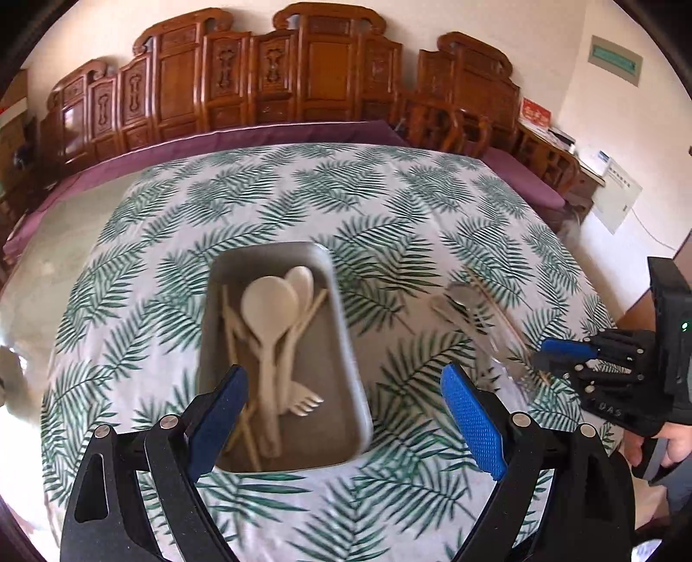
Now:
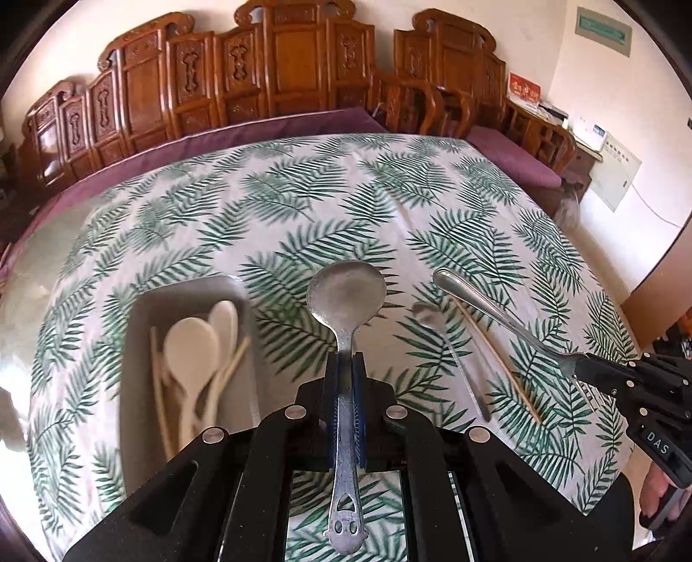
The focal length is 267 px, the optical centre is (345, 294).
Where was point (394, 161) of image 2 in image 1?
[423, 173]
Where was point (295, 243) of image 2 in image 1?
[350, 230]
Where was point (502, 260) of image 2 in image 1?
[514, 261]
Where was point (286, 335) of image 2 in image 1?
[350, 300]
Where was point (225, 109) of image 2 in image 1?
[255, 109]
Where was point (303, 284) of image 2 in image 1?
[362, 262]
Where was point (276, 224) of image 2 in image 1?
[331, 213]
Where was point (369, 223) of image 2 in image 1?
[409, 221]
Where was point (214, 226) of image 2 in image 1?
[273, 209]
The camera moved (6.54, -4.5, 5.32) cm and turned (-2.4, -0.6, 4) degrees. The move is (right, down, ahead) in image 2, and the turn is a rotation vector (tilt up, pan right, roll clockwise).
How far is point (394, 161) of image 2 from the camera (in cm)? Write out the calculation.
Same point in image 1: (423, 173)
Lens distortion: too large to triangulate
Depth ≈ 46.6 cm
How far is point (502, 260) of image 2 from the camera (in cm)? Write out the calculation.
Same point in image 1: (514, 261)
Lens distortion: too large to triangulate
Depth ≈ 32.4 cm
